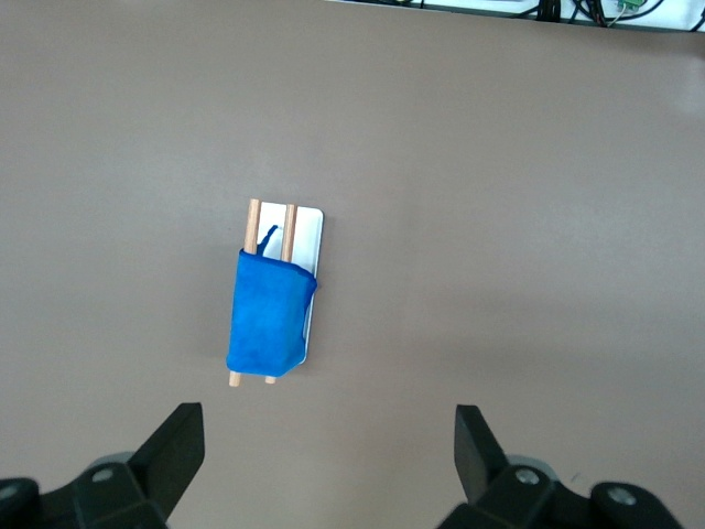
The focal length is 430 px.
<question>What's the range from the camera to pixel (283, 279)? Use a full sentence.</question>
<answer>In this image, the depth of pixel (283, 279) is roughly 542 millimeters.</answer>
<question>What's the range from the camera to pixel (545, 335)? Use a full sentence.</question>
<answer>In this image, the depth of pixel (545, 335) is roughly 656 millimeters.</answer>
<question>What's the range from the camera to pixel (524, 228)? Use a full sentence.</question>
<answer>In this image, the depth of pixel (524, 228) is roughly 646 millimeters.</answer>
<question>What's the range from the camera to pixel (436, 169)? Use a full sentence.</question>
<answer>In this image, the depth of pixel (436, 169) is roughly 645 millimeters.</answer>
<question>What's the range from the camera to pixel (602, 241)? Use a full sentence.</question>
<answer>In this image, the depth of pixel (602, 241) is roughly 644 millimeters.</answer>
<question>What's the range from the camera to pixel (605, 114)? Use a full sentence.</question>
<answer>In this image, the depth of pixel (605, 114) is roughly 631 millimeters.</answer>
<question>What's the camera's distance to pixel (443, 119)? Use a full sentence.</question>
<answer>The scene depth at pixel (443, 119) is 639 millimeters.</answer>
<question>what is distance between pixel (545, 335) and pixel (524, 228)
Use a full sentence.</question>
<answer>The real-world distance between pixel (545, 335) and pixel (524, 228) is approximately 168 millimeters.</answer>
